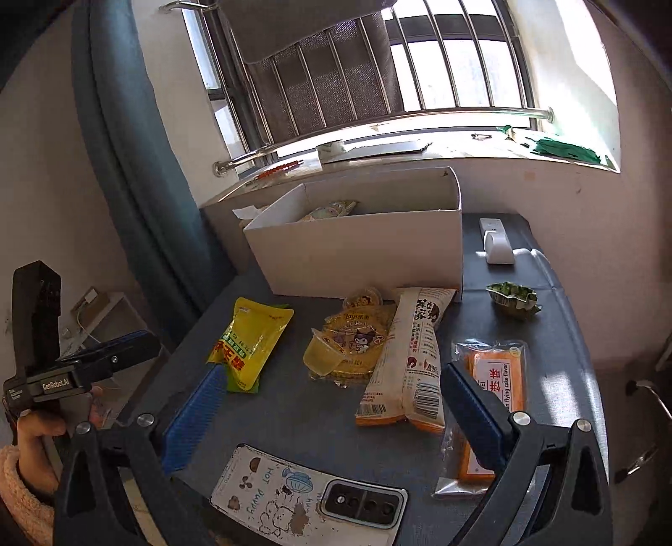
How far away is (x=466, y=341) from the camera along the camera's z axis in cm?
24.2

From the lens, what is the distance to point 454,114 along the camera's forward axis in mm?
658

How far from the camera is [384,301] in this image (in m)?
0.330

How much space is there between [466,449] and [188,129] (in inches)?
41.78

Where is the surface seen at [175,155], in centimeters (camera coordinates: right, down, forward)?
(-51.1, -44.5, 65.0)

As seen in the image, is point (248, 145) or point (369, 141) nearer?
point (369, 141)

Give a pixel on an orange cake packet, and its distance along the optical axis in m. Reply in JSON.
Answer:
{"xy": [491, 378], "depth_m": 0.188}

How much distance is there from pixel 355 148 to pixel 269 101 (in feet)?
1.516

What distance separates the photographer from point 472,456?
14.3 centimetres

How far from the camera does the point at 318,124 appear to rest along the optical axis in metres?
0.864

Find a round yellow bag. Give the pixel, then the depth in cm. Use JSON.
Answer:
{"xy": [357, 339], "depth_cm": 26.7}

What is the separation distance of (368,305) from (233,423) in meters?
0.204

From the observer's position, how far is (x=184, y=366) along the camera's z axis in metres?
0.330

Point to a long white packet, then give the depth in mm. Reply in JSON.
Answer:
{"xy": [410, 360], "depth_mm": 199}

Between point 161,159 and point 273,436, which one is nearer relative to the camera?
point 273,436

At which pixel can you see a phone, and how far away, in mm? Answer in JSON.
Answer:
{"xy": [306, 494], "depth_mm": 157}

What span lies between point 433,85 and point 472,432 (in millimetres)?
976

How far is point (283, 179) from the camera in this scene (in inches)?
24.39

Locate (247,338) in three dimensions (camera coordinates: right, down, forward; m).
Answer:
(-0.100, 0.057, 0.296)

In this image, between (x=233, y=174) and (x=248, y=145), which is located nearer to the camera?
(x=233, y=174)

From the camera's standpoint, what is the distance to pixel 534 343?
0.207m

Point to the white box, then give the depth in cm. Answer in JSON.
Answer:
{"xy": [361, 247], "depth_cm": 29.2}

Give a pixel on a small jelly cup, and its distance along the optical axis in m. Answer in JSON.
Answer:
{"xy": [323, 355], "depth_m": 0.229}
